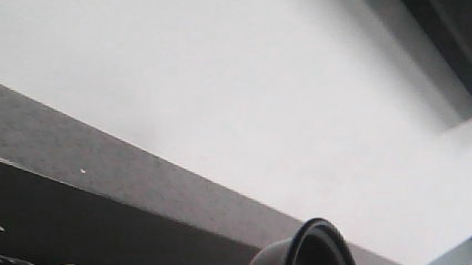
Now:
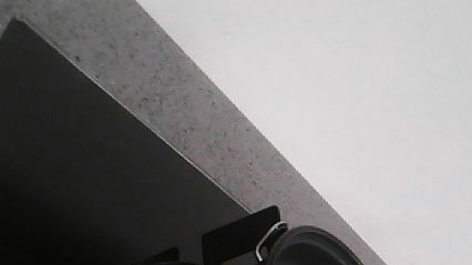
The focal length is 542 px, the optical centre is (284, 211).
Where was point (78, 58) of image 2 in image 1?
out of view
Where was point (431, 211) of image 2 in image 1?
[183, 98]
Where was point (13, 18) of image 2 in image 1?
out of view
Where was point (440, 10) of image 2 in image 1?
out of view
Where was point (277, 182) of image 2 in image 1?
out of view
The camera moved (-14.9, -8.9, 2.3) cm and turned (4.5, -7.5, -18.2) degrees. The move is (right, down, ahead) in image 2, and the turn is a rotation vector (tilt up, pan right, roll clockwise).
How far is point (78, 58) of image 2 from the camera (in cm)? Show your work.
In image 1: out of view, so can't triangulate
Estimated depth ≈ 30.4 cm
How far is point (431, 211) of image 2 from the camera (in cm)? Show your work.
In image 1: (183, 98)
Lens distortion: small
With the camera's turn undone = (183, 98) rotated by (-4.5, 7.5, 18.2) degrees = (287, 128)
Parallax in x = 287 − 431 = -144 px
Pixels from centre = 287 − 284 = 3 px
Depth = (focal length × move right − pixels from centre × move ahead) / parallax = (542 × (-14.9) − 3 × 2.3) / (-144) = (-8075.8 − 6.9) / (-144) = -8082.7 / (-144) = 56.1 cm
